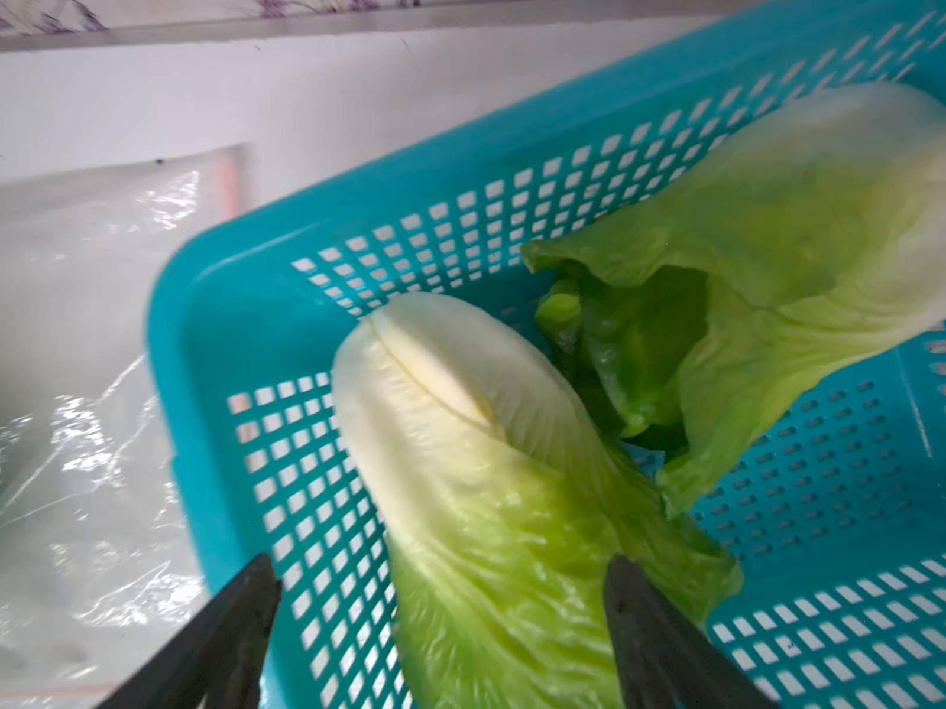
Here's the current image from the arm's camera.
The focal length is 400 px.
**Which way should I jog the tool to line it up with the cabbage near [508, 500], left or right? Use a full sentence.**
Aligning the TCP with the cabbage near [508, 500] requires a shift to the right.

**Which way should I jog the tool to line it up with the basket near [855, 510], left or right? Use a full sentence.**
Aligning the TCP with the basket near [855, 510] requires a shift to the right.

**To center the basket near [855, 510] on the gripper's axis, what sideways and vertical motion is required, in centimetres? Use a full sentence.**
It's 22.1 cm right and 7.7 cm down in the gripper's frame.

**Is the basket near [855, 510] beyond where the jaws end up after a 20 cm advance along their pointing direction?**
nope

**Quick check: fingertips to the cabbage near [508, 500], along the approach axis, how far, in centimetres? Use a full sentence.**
The axial distance from the jaws to the cabbage near [508, 500] is 4.0 cm.

